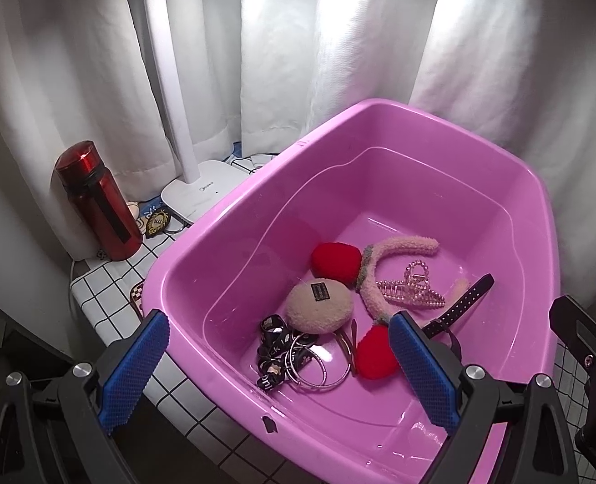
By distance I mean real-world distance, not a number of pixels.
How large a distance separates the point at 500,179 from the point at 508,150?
0.167ft

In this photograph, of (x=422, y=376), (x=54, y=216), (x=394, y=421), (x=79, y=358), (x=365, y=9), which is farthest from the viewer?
(x=79, y=358)

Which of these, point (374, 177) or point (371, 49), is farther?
point (374, 177)

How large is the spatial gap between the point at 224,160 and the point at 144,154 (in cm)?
16.8

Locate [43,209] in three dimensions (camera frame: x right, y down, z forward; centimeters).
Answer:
(-34.9, -4.2, 26.4)

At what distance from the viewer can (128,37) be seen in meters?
0.237

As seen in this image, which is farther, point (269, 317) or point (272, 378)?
point (269, 317)

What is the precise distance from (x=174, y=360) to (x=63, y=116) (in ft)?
1.304

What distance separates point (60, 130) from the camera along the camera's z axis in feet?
0.906

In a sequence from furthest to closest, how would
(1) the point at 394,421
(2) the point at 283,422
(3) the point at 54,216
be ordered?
1. (3) the point at 54,216
2. (1) the point at 394,421
3. (2) the point at 283,422

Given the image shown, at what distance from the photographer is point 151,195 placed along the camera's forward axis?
445 millimetres

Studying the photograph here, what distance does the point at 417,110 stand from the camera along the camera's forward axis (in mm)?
297

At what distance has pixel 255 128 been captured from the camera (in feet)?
1.540

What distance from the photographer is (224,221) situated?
0.590 feet

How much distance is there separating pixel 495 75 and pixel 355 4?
17.2 cm

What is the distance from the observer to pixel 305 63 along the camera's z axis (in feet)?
1.277

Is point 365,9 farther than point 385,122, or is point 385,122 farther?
point 385,122

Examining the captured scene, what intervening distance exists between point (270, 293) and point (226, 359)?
0.083m

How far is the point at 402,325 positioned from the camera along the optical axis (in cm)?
10.0

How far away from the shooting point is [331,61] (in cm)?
25.8

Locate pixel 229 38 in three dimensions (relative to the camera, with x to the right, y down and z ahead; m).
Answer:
(-0.117, -0.361, 0.390)

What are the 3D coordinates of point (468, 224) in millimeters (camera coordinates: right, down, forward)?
(236, -23, 334)

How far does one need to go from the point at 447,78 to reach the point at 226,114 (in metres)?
0.403
